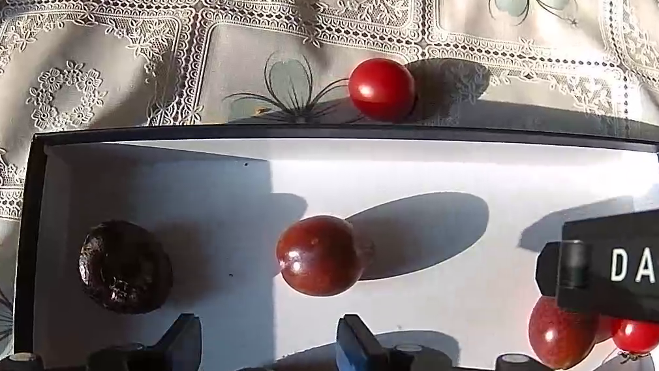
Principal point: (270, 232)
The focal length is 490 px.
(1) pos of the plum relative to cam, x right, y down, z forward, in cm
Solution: (2.0, 1.8, 20.1)
